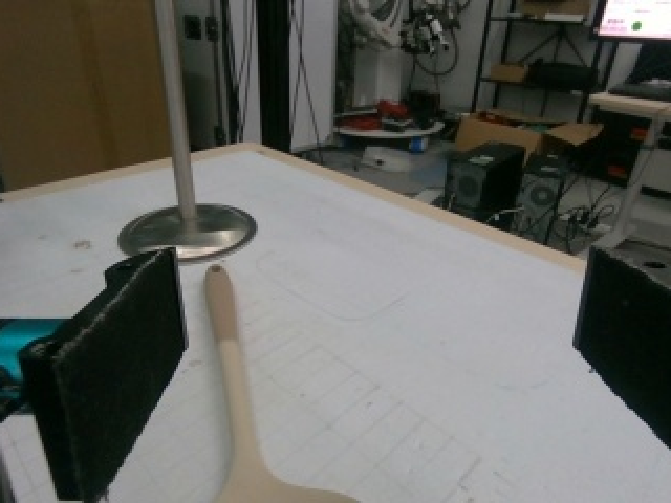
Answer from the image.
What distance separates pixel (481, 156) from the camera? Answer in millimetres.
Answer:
About 1860 millimetres from the camera.
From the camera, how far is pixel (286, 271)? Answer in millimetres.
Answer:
Close to 441 millimetres.
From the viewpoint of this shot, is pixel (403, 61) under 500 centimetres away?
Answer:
yes
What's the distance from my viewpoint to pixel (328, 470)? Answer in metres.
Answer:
0.256 metres or so.
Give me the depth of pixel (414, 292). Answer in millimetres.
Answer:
417 millimetres or so.
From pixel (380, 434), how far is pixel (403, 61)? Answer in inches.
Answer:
Looks like 144.6 inches.
